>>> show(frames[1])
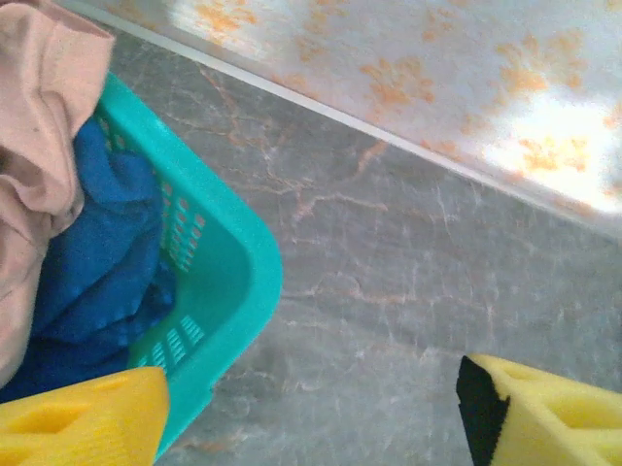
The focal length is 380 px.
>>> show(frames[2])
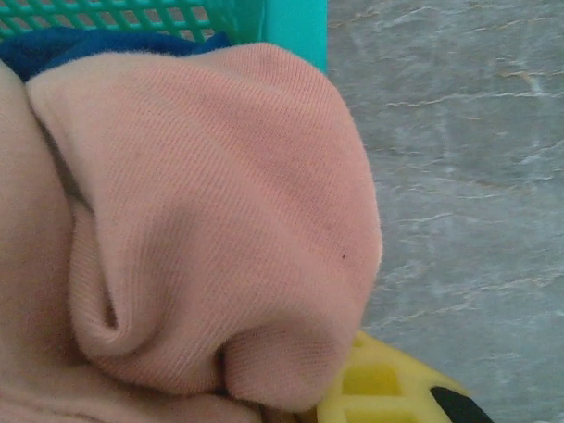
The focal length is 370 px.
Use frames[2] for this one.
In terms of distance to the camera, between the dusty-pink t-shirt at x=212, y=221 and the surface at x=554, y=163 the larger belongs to the surface at x=554, y=163.
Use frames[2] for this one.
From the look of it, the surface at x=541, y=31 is 17 centimeters from the camera.
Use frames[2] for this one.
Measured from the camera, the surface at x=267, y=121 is 6 centimeters away.
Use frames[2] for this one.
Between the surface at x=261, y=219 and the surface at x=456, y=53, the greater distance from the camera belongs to the surface at x=456, y=53.
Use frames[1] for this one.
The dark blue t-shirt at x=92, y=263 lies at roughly 19 centimeters from the camera.
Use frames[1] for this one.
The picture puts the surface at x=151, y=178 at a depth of 17 centimeters.
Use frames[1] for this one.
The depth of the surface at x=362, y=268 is 28 centimeters.
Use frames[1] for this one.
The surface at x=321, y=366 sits 26 centimeters from the camera.
